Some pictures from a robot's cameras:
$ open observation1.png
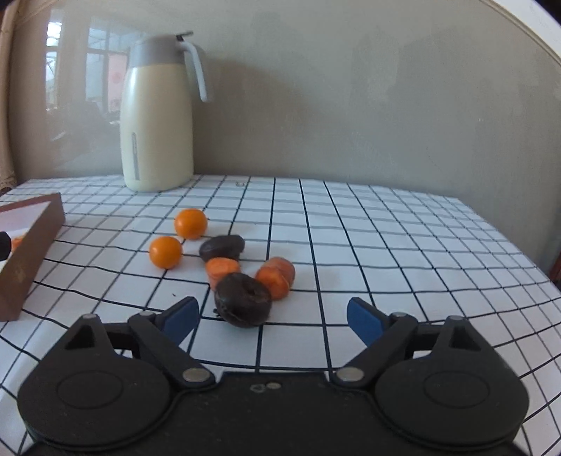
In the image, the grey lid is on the left.
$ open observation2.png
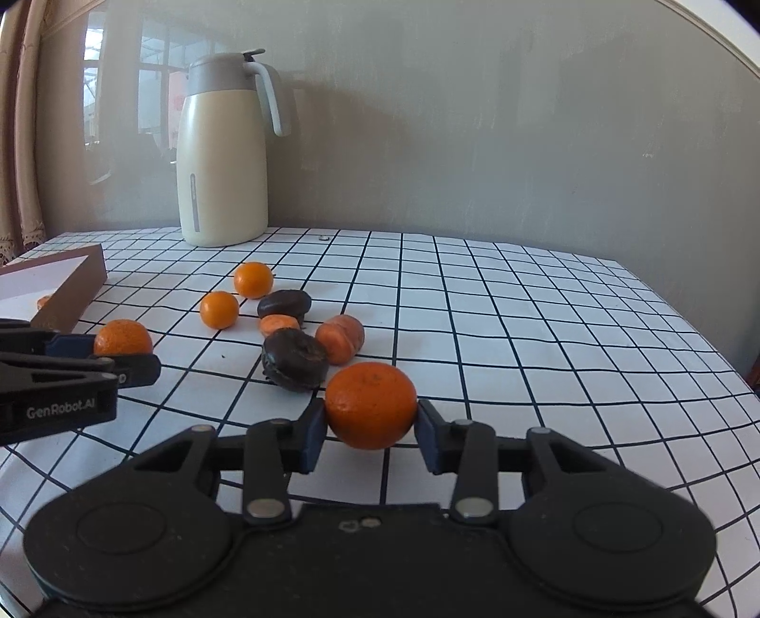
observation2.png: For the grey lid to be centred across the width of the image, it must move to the right.
